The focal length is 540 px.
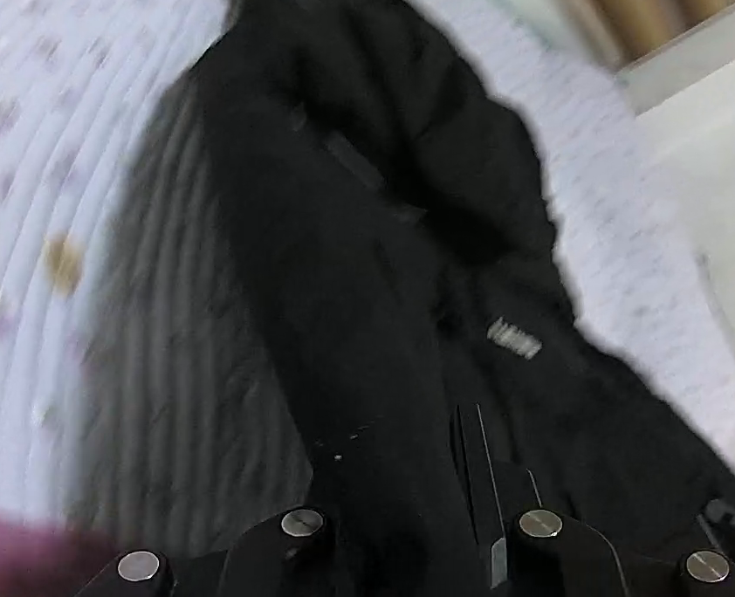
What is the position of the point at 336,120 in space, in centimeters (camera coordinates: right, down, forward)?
(-2.1, -11.2, 33.2)

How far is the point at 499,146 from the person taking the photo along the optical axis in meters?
0.416

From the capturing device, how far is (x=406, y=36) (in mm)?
383

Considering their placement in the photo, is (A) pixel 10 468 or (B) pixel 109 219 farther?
(B) pixel 109 219

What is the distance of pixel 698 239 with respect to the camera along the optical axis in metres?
1.127

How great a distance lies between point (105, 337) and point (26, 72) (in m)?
0.114

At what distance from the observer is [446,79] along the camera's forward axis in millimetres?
398

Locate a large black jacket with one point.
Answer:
(353, 203)

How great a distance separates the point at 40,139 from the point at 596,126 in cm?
105.8

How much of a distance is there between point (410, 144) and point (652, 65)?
1.136 m

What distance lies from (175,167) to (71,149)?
5.6 centimetres

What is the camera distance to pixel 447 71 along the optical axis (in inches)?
15.82

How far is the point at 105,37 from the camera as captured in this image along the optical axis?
0.719 feet

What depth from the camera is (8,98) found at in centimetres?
16.3

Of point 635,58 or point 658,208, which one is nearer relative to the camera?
point 658,208

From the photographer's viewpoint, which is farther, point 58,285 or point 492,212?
point 492,212

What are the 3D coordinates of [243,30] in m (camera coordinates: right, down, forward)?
(-0.077, -0.157, 0.289)

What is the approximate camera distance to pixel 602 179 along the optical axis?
0.934 m
